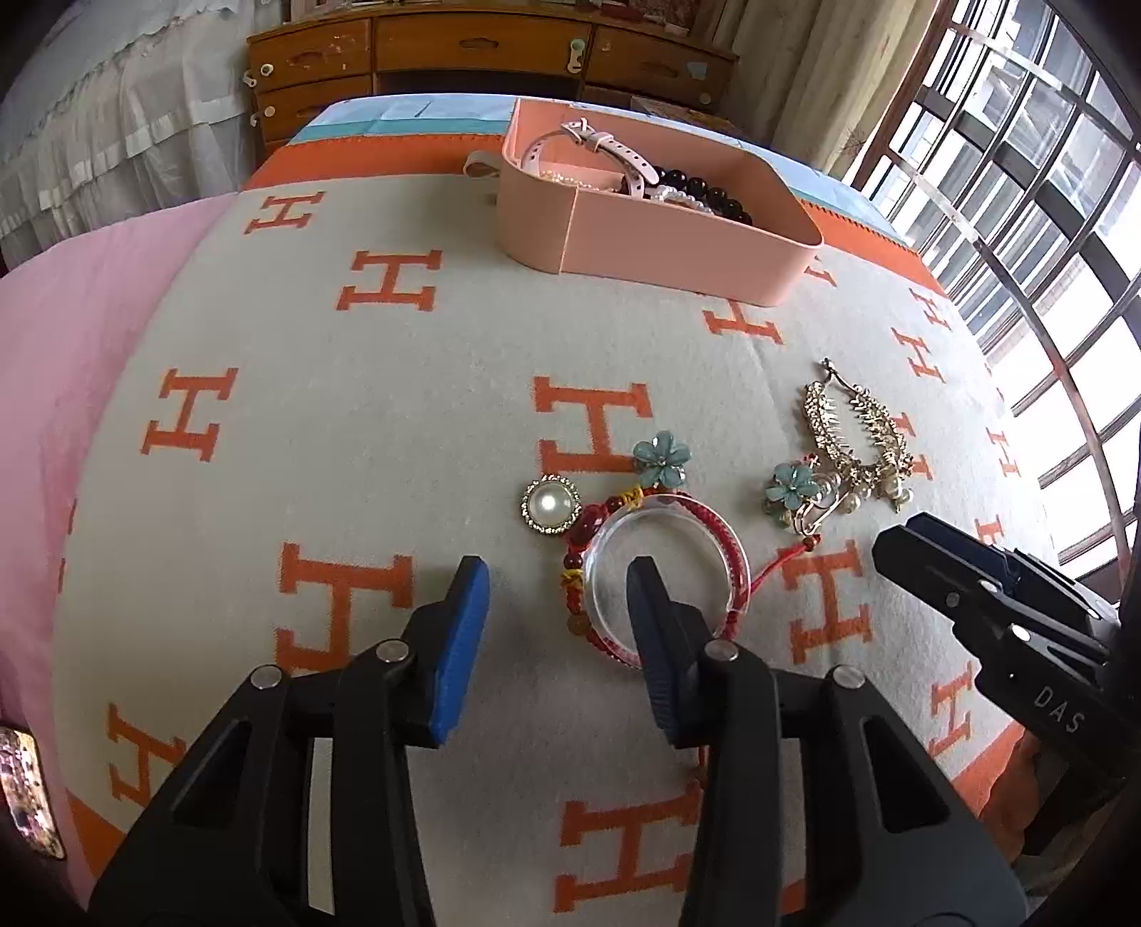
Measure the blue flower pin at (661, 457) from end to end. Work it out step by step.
Physical size ≈ 1.9 cm
Edges: (661, 431), (661, 485)
Size in the image = 485 - 431 = 54 px
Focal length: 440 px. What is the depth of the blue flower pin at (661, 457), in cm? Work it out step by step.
Depth = focal length * physical size / size in the image = 440 * 1.9 / 54 = 15.5 cm
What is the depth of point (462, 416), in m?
0.15
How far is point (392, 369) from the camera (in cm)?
16.0
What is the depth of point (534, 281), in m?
0.20
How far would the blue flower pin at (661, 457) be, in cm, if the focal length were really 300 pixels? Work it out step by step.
Depth = focal length * physical size / size in the image = 300 * 1.9 / 54 = 10.6 cm
